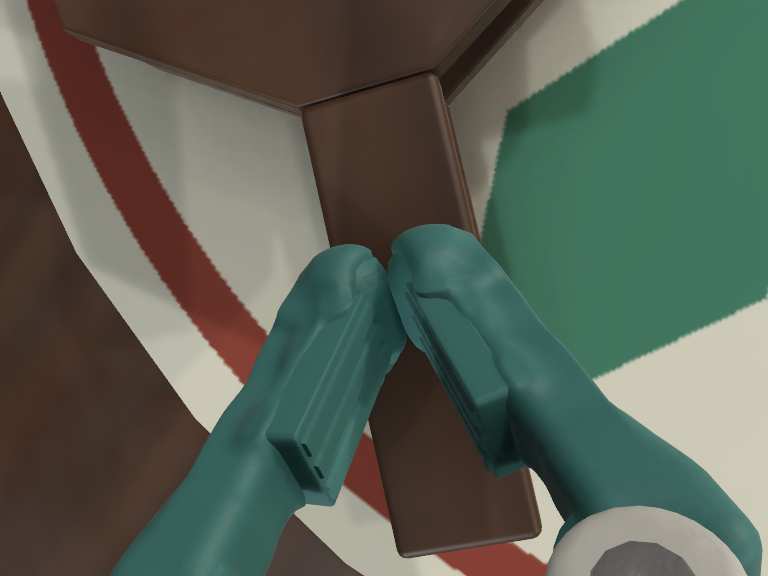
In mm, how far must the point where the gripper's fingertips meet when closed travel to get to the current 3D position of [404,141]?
27

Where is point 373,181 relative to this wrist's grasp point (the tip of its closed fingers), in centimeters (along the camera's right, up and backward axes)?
(-0.4, 1.9, -0.6)

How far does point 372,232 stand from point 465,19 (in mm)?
43

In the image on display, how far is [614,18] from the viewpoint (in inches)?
6.50

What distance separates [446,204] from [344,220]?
20mm

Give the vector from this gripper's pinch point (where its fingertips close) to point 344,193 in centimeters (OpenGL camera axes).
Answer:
(-1.0, 1.7, -0.7)

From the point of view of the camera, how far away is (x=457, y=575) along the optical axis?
184 mm

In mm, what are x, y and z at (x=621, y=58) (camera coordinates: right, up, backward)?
(59, 57, -166)

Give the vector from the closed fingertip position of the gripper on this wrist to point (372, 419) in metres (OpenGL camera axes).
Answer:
(-0.005, -0.026, -0.006)

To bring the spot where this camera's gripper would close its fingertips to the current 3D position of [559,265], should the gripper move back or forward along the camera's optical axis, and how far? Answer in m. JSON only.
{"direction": "forward", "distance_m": 0.049}

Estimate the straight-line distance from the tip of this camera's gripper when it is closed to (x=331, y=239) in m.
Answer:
0.02

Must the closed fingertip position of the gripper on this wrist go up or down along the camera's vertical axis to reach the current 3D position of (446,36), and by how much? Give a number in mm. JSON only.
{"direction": "up", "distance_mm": 46}

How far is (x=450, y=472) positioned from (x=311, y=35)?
0.289 ft

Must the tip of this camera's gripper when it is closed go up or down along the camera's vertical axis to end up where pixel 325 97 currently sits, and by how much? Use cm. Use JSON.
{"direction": "up", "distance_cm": 3.6}

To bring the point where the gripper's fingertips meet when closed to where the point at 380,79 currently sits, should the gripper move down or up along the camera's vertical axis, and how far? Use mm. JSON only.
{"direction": "up", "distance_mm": 39}

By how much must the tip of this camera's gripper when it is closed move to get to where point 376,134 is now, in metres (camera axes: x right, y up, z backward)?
(-0.004, 0.028, -0.006)

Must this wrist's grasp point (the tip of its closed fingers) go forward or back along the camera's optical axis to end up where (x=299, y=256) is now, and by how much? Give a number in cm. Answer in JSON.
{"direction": "forward", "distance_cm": 6.0}

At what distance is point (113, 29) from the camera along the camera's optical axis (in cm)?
13.9

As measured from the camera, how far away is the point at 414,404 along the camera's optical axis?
0.13 meters

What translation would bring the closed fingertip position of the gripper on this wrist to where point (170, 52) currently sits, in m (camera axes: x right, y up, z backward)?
(-0.046, 0.047, -0.013)
